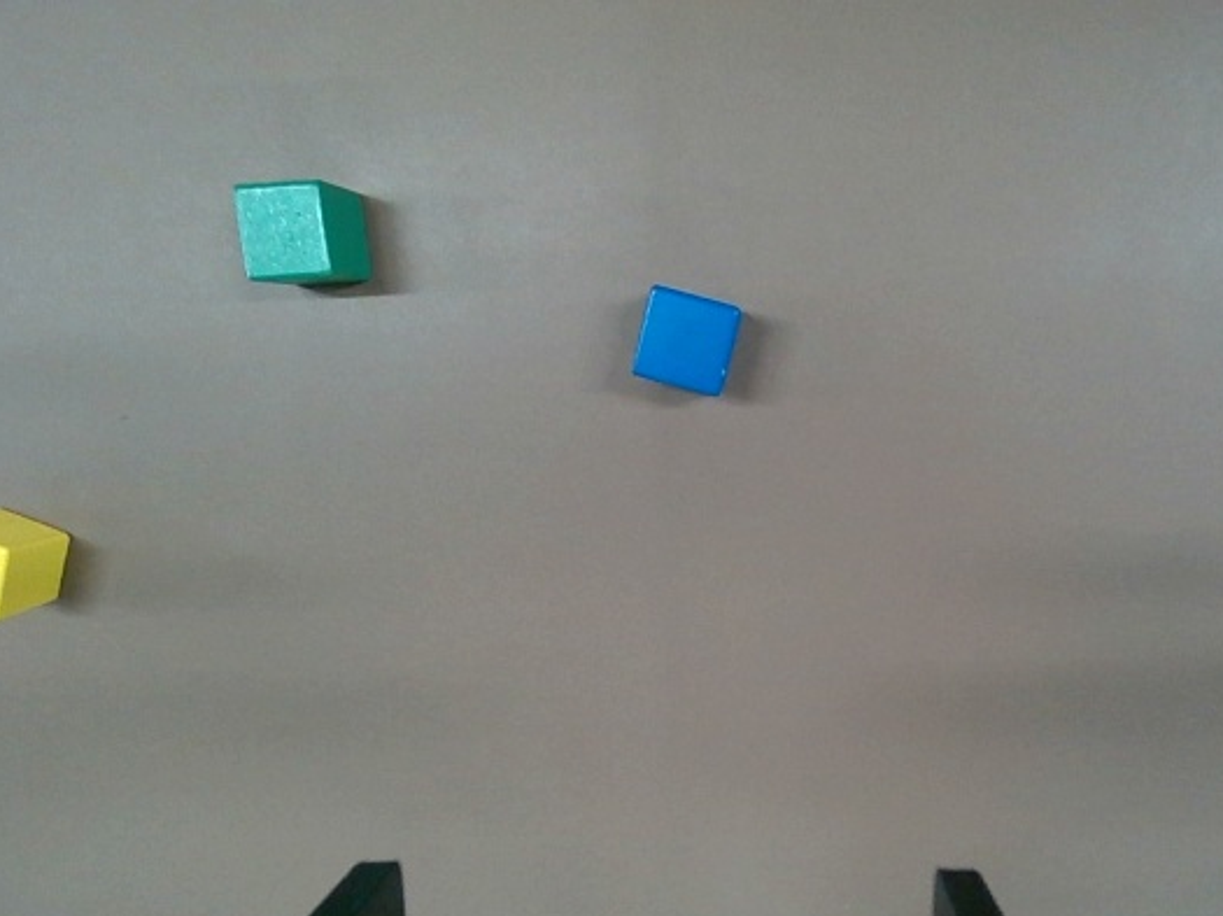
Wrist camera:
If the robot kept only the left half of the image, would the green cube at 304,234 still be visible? Yes
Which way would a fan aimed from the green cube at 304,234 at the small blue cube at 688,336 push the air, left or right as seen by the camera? Right
